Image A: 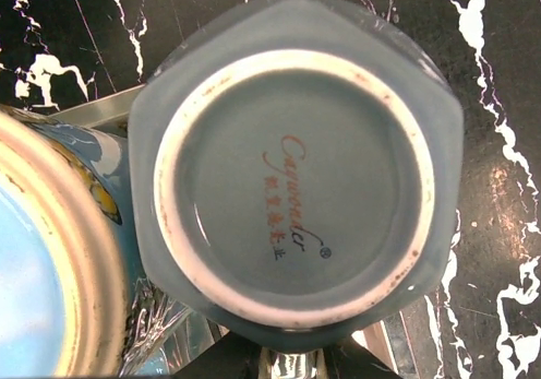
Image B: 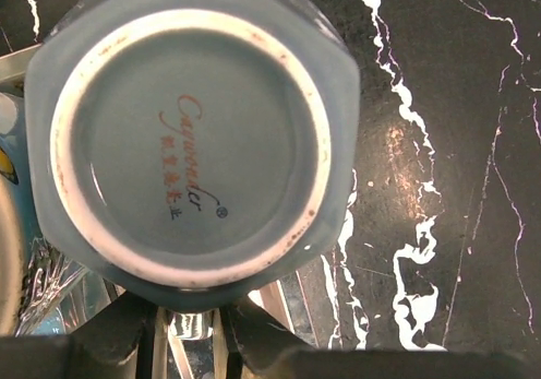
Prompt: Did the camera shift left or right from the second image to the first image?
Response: Left

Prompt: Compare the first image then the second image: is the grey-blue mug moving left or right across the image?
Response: Left

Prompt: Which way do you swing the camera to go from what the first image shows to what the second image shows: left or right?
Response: Right

